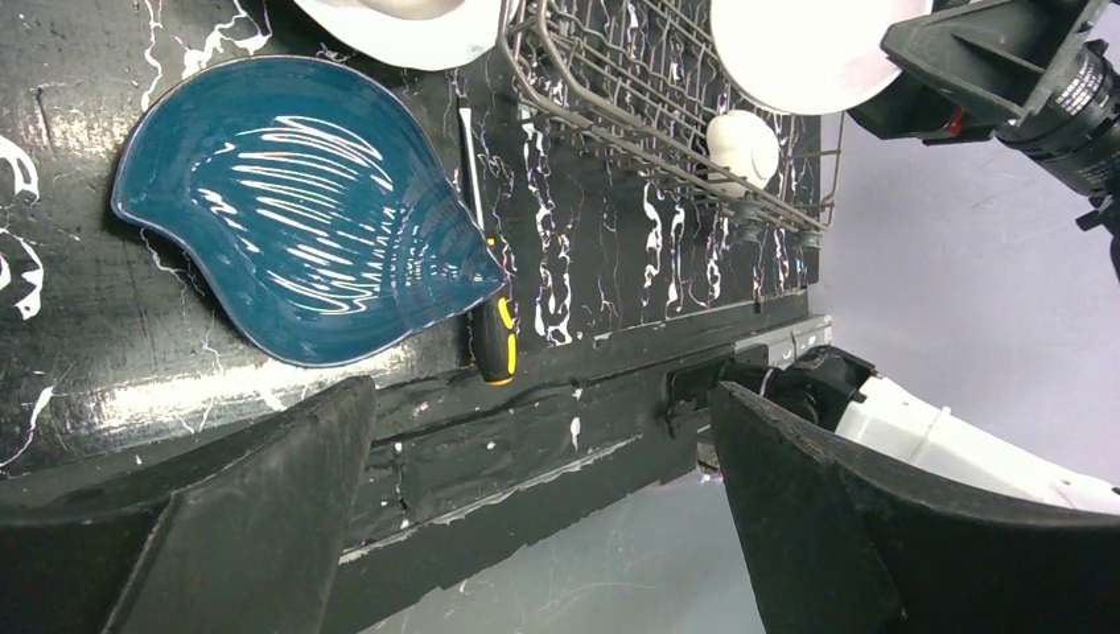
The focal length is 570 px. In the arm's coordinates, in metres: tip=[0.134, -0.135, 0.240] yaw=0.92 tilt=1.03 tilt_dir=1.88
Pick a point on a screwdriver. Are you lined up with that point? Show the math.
Screwdriver: at (491, 317)
Where the gripper would land if it went straight down: (276, 327)
Error right in the picture ≈ 0.142 m
Error up in the picture ≈ -0.003 m
Picture right, in the arm's axes = (cos(yaw), sin(yaw)) = (cos(0.92), sin(0.92)) = (0.606, 0.796)
Picture up, in the arm's axes = (-sin(yaw), cos(yaw)) = (-0.796, 0.606)
Move = error right × picture right + error up × picture up = 0.142 × (0.606, 0.796) + (-0.003) × (-0.796, 0.606) = (0.088, 0.111) m
New position = tip + move = (0.134, -0.135) + (0.088, 0.111) = (0.222, -0.024) m
Length of the move = √(0.088² + 0.111²) = 0.142 m
Lined up (within 0.02 m)? 0.142 ≥ 0.02, so no
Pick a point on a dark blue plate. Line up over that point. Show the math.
Dark blue plate: at (281, 172)
Where the gripper would land if it went straight down: (276, 327)
Error right in the picture ≈ 0.010 m
Error up in the picture ≈ 0.081 m
Picture right, in the arm's axes = (cos(yaw), sin(yaw)) = (cos(0.92), sin(0.92)) = (0.606, 0.796)
Picture up, in the arm's axes = (-sin(yaw), cos(yaw)) = (-0.796, 0.606)
Move = error right × picture right + error up × picture up = 0.010 × (0.606, 0.796) + 0.081 × (-0.796, 0.606) = (-0.058, 0.057) m
New position = tip + move = (0.134, -0.135) + (-0.058, 0.057) = (0.076, -0.078) m
Length of the move = √((-0.058)² + 0.057²) = 0.081 m
Lined up before moving (within 0.02 m)? 0.081 ≥ 0.02, so no
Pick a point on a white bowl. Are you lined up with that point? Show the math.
White bowl: at (806, 65)
Where the gripper would land if it went straight down: (276, 327)
Error right in the picture ≈ 0.229 m
Error up in the picture ≈ 0.145 m
Picture right, in the arm's axes = (cos(yaw), sin(yaw)) = (cos(0.92), sin(0.92)) = (0.606, 0.796)
Picture up, in the arm's axes = (-sin(yaw), cos(yaw)) = (-0.796, 0.606)
Move = error right × picture right + error up × picture up = 0.229 × (0.606, 0.796) + 0.145 × (-0.796, 0.606) = (0.023, 0.270) m
New position = tip + move = (0.134, -0.135) + (0.023, 0.270) = (0.157, 0.135) m
Length of the move = √(0.023² + 0.270²) = 0.271 m
Lined up (within 0.02 m)? 0.271 ≥ 0.02, so no
